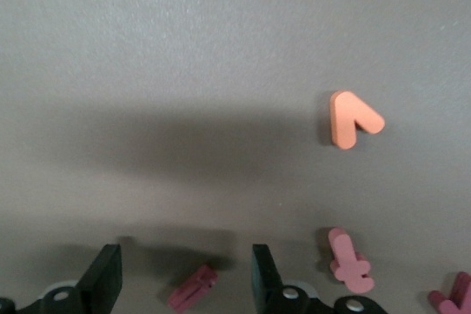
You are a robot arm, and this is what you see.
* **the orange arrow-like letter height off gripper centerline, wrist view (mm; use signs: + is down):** -69
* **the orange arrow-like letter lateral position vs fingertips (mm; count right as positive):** 75
